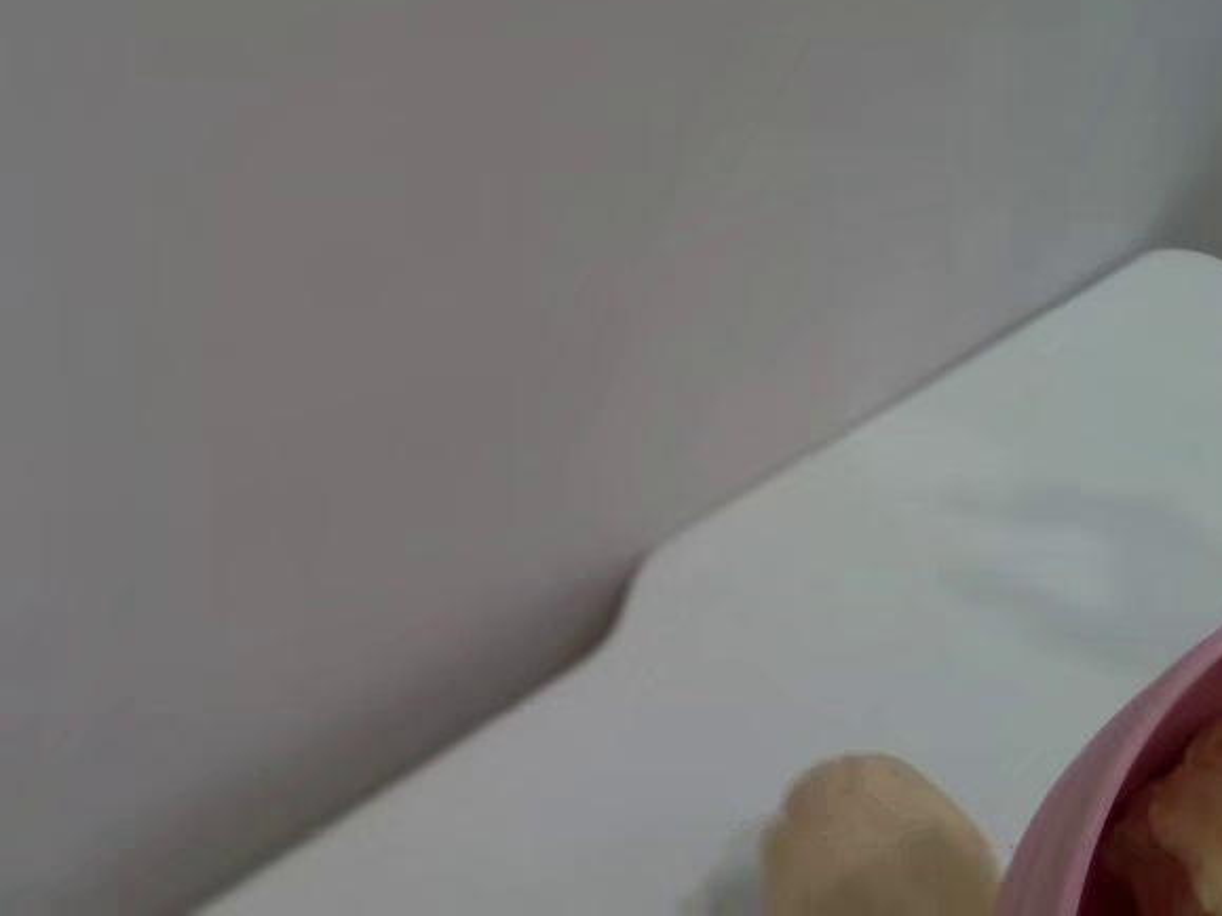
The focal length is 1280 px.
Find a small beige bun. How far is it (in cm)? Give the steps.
Position in the image: (876, 841)
Endpoints: (760, 834), (982, 834)
Size in the image = 982 − 760 = 222 px
True size ≈ 5.1 cm
Distance = focal length × true size / size in the image = 1280 × 5.1 / 222 = 29.4 cm
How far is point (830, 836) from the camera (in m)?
0.290
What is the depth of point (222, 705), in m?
0.332
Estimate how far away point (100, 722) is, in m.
0.305
